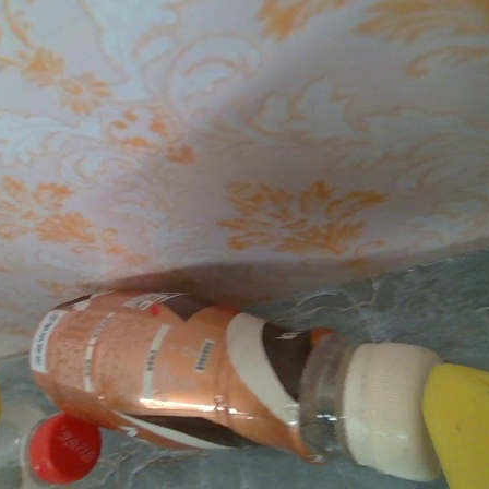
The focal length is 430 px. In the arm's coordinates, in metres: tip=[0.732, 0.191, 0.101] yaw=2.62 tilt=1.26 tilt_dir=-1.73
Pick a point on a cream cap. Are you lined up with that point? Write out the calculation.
Cream cap: pixel (388, 440)
Spot straight below the gripper: (303, 408)
Error right in the image ≈ 0.018 m
Error up in the image ≈ -0.009 m
Image right, in the arm's axes = (cos(yaw), sin(yaw)) = (cos(2.62), sin(2.62)) = (-0.867, 0.498)
Image up, in the arm's axes = (-sin(yaw), cos(yaw)) = (-0.498, -0.867)
Move = error right · image right + error up · image up = 0.018 · (-0.867, 0.498) + (-0.009) · (-0.498, -0.867) = (-0.011, 0.017) m
Goal = tip + move = (0.732, 0.191) + (-0.011, 0.017) = (0.721, 0.208) m
Distance to move = √((-0.011)² + 0.017²) = 0.02025 m
Lined up (within 0.02 m)? 0.02025 ≥ 0.02, so no
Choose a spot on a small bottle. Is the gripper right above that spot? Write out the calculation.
Small bottle: pixel (173, 369)
Spot straight below the gripper: (303, 408)
Error right in the image ≈ -0.040 m
Error up in the image ≈ 0.017 m
Image right, in the arm's axes = (cos(yaw), sin(yaw)) = (cos(2.62), sin(2.62)) = (-0.867, 0.498)
Image up, in the arm's axes = (-sin(yaw), cos(yaw)) = (-0.498, -0.867)
Move = error right · image right + error up · image up = -0.040 · (-0.867, 0.498) + 0.017 · (-0.498, -0.867) = (0.026, -0.035) m
Goal = tip + move = (0.732, 0.191) + (0.026, -0.035) = (0.758, 0.156) m
Distance to move = √(0.026² + (-0.035)²) = 0.044 m
Lined up (within 0.02 m)? 0.044 ≥ 0.02, so no
